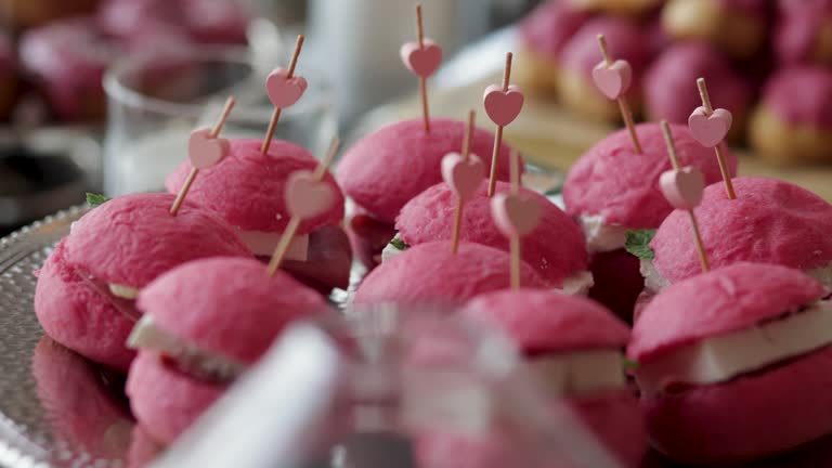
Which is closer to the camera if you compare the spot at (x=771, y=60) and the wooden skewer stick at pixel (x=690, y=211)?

The wooden skewer stick at pixel (x=690, y=211) is nearer the lens.

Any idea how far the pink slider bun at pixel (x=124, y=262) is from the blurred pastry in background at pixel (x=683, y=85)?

Looks like 432 mm.

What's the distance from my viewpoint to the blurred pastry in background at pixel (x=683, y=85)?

Looks like 851 mm.

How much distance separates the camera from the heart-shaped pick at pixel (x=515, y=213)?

Close to 454 mm.

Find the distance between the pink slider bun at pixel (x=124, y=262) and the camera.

That's 484 mm.

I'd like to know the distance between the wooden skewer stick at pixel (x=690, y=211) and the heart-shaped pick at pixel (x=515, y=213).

It's about 60 mm.

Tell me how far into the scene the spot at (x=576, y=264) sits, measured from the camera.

I'd say 541 mm.

